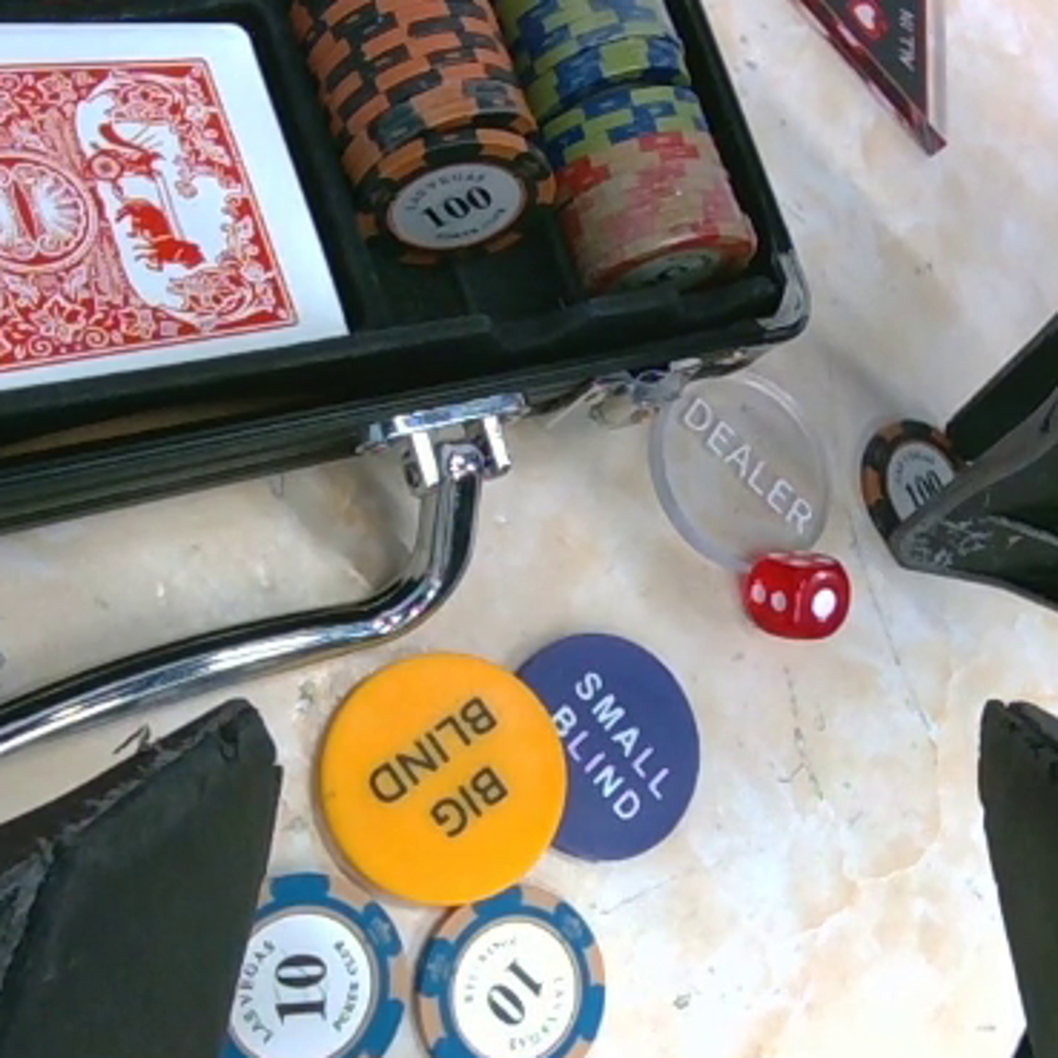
Measure how far the red die @ (795, 589) and the yellow BIG BLIND button @ (440, 758) are from each other. (in cm) Roughly is fine. Digits only.
9
How broad is the yellow BIG BLIND button, in cm? Roughly is fine. Digits only.
5
